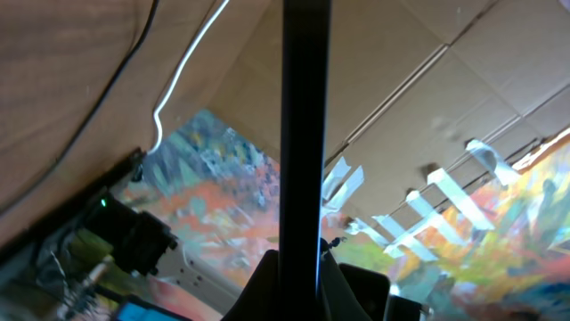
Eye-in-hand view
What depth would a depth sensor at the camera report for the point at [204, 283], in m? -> 0.444 m
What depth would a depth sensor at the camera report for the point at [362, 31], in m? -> 0.776 m
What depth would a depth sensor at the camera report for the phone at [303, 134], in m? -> 0.060 m
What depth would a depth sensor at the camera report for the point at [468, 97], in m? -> 0.818 m
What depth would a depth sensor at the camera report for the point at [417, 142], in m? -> 0.908 m
